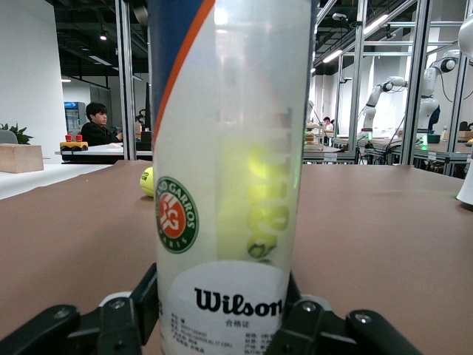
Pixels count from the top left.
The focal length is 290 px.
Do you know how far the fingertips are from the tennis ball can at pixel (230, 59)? 12.5 centimetres
